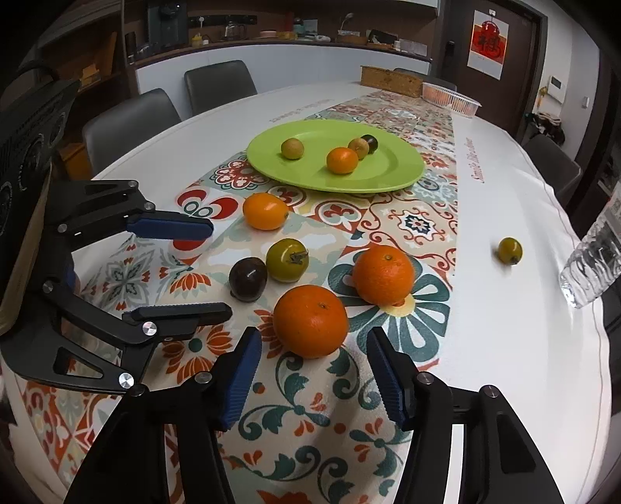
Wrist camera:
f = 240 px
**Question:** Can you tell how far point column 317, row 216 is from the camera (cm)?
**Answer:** roughly 20.7 centimetres

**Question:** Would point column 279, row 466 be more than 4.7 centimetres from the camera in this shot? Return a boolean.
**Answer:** true

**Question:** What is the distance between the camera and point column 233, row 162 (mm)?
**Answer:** roughly 278 millimetres

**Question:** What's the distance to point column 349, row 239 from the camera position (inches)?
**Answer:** roughly 7.5 inches

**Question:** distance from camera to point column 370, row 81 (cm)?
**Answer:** roughly 76.5 centimetres

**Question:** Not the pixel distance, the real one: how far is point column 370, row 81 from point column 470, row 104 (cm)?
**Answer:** roughly 42.7 centimetres

